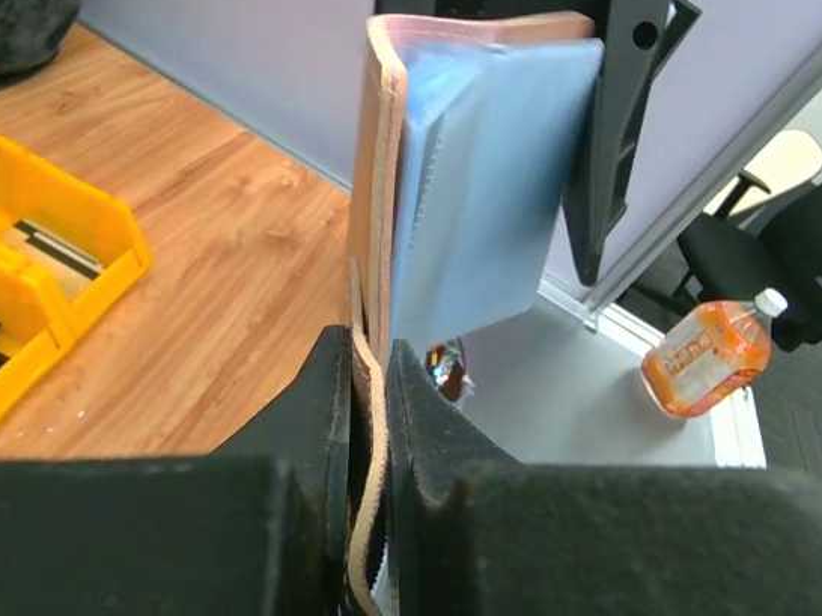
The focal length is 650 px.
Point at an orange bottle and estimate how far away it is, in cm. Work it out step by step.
Pixel: (709, 359)
Edges: (652, 394), (785, 300)
Size in pixels = sqrt((785 - 652)**2 + (394 - 300)**2) = 163 px
Real size ~ 19.8 cm
Depth = focal length * real size / size in pixels = 650 * 19.8 / 163 = 79.0 cm
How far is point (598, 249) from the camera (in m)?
0.19
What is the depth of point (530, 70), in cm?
18.0
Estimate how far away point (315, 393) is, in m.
0.10
